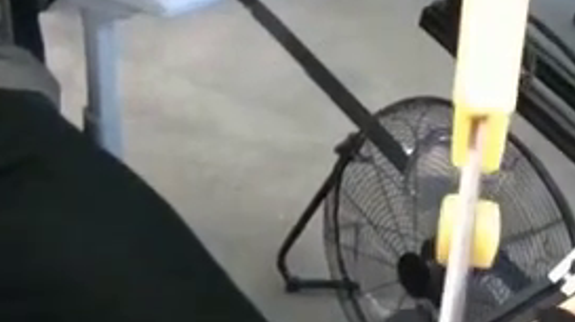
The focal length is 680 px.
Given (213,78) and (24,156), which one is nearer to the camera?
(24,156)

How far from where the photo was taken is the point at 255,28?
2.126 m

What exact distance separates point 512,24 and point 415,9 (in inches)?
93.22

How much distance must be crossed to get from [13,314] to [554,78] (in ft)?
1.543

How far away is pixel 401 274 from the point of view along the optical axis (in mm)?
1133

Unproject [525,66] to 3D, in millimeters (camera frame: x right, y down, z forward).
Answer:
(197, -80, 554)

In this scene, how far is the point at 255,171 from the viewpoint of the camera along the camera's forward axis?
1.675 metres

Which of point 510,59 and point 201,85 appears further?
point 201,85

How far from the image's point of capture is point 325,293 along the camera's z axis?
55.74 inches

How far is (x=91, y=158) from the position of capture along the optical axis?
2.184ft

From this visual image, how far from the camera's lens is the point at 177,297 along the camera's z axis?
23.17 inches

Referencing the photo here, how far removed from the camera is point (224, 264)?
1.457 meters

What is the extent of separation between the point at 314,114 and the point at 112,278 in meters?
1.319

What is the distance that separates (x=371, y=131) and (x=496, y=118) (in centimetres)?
115.5

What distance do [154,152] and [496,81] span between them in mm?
1613

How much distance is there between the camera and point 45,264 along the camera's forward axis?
582mm

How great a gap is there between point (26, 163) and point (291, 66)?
1424 mm

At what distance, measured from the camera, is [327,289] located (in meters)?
1.397

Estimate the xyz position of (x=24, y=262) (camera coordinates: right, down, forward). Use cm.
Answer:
(-20.2, 8.1, 58.2)

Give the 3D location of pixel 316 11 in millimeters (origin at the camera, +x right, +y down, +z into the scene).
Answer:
(105, -469, 2247)

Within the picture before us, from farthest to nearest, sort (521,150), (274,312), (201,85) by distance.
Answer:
(201,85) → (274,312) → (521,150)

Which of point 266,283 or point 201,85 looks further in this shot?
point 201,85

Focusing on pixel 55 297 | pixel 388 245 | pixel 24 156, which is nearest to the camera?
pixel 55 297
